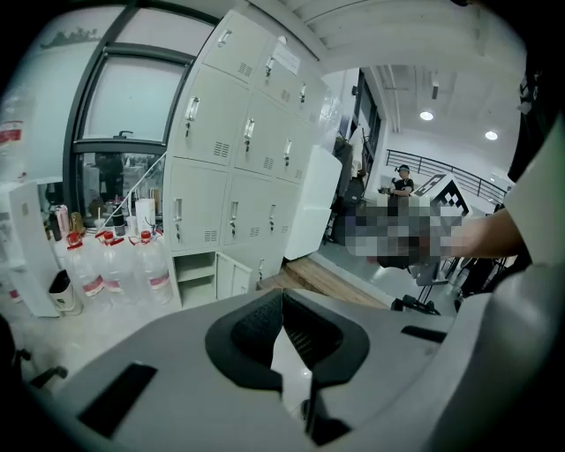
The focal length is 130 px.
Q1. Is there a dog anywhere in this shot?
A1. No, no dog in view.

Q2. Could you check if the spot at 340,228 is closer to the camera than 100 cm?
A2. No.

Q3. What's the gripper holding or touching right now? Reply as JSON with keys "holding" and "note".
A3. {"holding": null, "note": "nothing clearly held; a pale pointed piece shows in the gripper's central opening, possibly part of it"}

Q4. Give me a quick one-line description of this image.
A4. A fisheye view over a grey and black gripper in a workspace, with pale metal cabinets, large clear containers on the floor, a person in the background and an arm reaching in from the right.

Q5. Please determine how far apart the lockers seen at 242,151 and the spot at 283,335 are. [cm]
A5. 126 cm.

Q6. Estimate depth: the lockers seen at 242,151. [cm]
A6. 66 cm.

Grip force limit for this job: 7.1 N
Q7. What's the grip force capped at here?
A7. 7.1 N

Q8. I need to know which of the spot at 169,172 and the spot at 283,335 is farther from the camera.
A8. The spot at 283,335.

